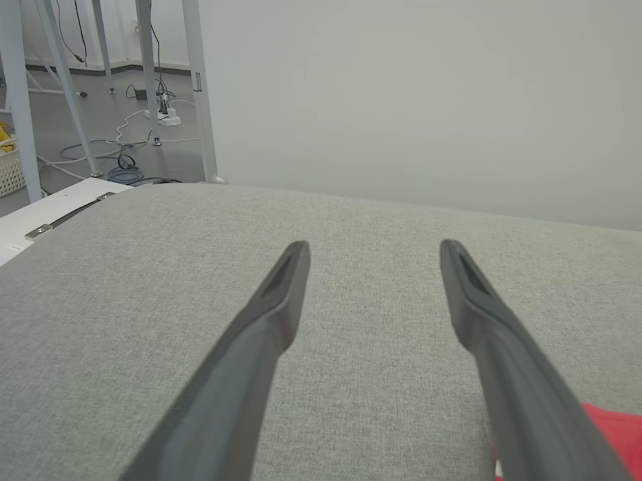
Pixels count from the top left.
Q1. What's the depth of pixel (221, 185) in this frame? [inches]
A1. roughly 19.6 inches

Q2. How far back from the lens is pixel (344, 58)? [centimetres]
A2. roughly 57.0 centimetres

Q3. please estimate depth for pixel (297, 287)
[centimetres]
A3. roughly 9.1 centimetres

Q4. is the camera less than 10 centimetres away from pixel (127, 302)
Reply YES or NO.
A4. NO

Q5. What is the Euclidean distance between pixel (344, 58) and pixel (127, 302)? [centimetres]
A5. roughly 50.8 centimetres

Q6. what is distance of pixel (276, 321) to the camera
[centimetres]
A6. roughly 8.0 centimetres

